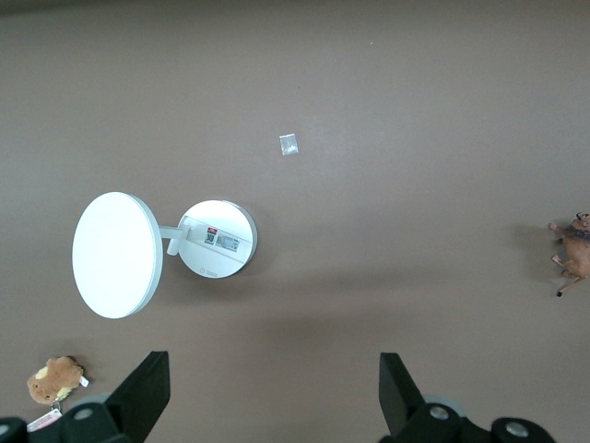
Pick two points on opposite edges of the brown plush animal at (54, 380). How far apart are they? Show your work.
Physical size ≈ 5.6 cm
Opposite edges: (43, 368), (67, 394)
Size in the image = sqrt((67 - 43)^2 + (394 - 368)^2) = 35 px
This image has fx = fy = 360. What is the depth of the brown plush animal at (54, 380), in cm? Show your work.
Depth = focal length * physical size / size in the image = 360 * 5.6 / 35 = 57.6 cm
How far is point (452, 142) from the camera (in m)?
0.532
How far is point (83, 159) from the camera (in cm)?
57.3
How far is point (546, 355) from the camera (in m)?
0.544
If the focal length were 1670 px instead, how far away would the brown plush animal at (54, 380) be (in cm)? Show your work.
Depth = focal length * physical size / size in the image = 1670 * 5.6 / 35 = 267.2 cm
